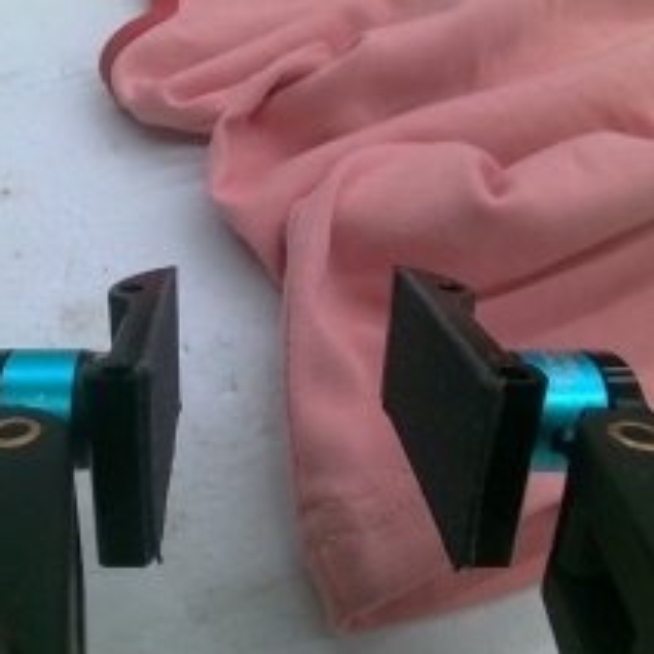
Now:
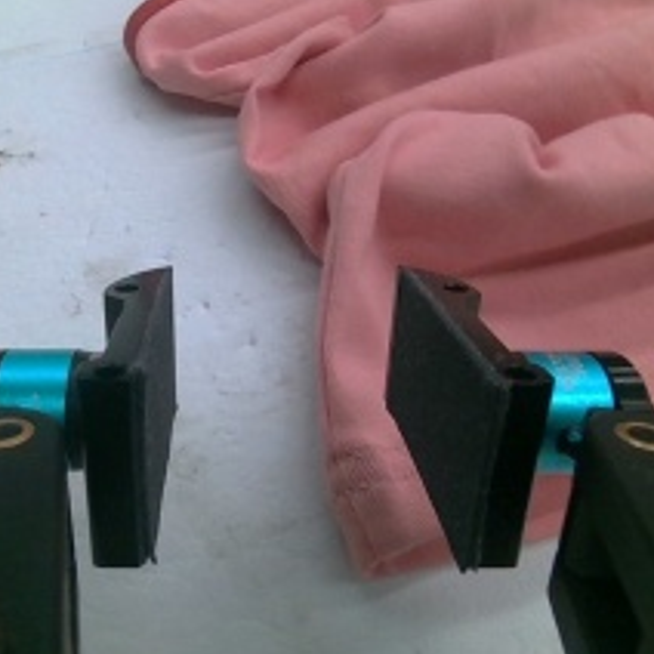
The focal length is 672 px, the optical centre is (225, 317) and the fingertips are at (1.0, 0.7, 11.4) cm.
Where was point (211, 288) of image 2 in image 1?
[191, 331]
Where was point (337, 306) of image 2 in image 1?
[300, 346]
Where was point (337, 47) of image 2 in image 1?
[312, 74]
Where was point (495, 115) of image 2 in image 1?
[453, 144]
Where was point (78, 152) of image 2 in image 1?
[54, 188]
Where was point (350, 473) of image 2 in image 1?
[319, 525]
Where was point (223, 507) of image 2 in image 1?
[204, 568]
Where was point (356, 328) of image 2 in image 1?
[322, 365]
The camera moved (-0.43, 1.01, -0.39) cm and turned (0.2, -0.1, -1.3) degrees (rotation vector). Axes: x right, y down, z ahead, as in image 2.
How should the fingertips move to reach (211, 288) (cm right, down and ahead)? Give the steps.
Same point in image 1: (191, 331)
Lens distortion: small
Corrected for the turn = (191, 331) rotated by (-0.2, 0.1, 1.3) degrees = (192, 333)
Parallax in y = 333 − 288 = 45 px
Pixels from centre = 333 − 317 = 16 px
Depth = (focal length × move down − pixels from centre × move ahead) / parallax = (672 × 1.01 − 16 × (-0.39)) / 45 = (678.72 − (-6.24)) / 45 = 684.96 / 45 = 15.2 cm
Right of the camera = (x − centre x) × depth / focal length = (211 − 225) × 15.2 / 672 = -0.3 cm
Down from the camera = (y − centre y) × depth / focal length = (288 − 317) × 15.2 / 672 = -0.7 cm
From the fingertips = (right, down, depth) − fingertips = (-0.3, -0.7, 15.2) − (1.0, 0.7, 11.4) = (-1.3, -1.4, 3.8) cm
Between the fingers? no
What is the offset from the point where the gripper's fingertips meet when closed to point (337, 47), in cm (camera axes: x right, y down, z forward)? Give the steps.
Same point in image 1: (312, 74)
Lens distortion: small
Corrected for the turn = (312, 74) rotated by (-0.2, 0.1, 1.3) degrees = (319, 79)
Parallax in y = 79 − 47 = 32 px
Pixels from centre = 79 − 317 = -238 px
Depth = (focal length × move down − pixels from centre × move ahead) / parallax = (672 × 1.01 − (-238) × (-0.39)) / 32 = (678.72 − 92.82) / 32 = 585.9 / 32 = 18.3 cm
Right of the camera = (x − centre x) × depth / focal length = (337 − 225) × 18.3 / 672 = 3.0 cm
Down from the camera = (y − centre y) × depth / focal length = (47 − 317) × 18.3 / 672 = -7.4 cm
From the fingertips = (right, down, depth) − fingertips = (3.0, -7.4, 18.3) − (1.0, 0.7, 11.4) = (2.0, -8.1, 6.9) cm
Between the fingers? no
